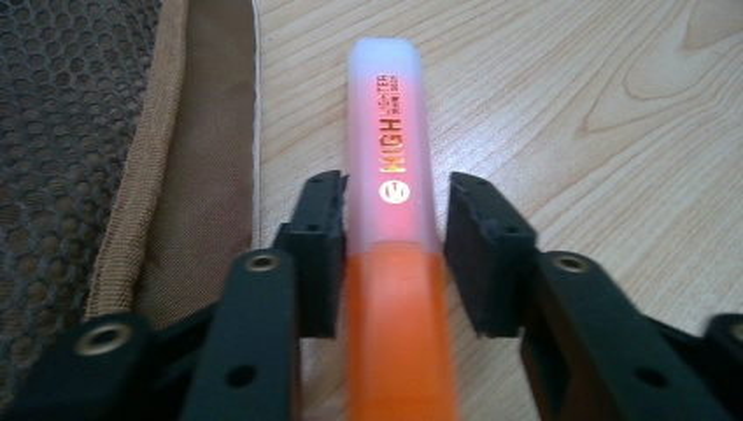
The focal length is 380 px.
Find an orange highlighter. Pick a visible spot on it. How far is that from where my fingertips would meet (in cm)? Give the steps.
Where the fingertips would meet: pixel (405, 217), depth ≈ 11.2 cm
Orange highlighter: pixel (391, 202), depth ≈ 9.4 cm
Ahead = object depth − fingertip depth = 9.4 − 11.2 = -1.8 cm
Right of the fingertips ≈ -0.5 cm
Down from the fingertips ≈ -0.4 cm
Total distance = √(ahead² + right² + down²) = √((-1.8)² + (-0.5)² + (-0.4)²) = 1.9 cm
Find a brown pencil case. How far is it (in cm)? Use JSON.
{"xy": [130, 158], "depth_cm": 8.5}
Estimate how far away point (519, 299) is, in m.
0.078
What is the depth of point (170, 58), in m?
0.099
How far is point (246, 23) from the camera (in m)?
0.143
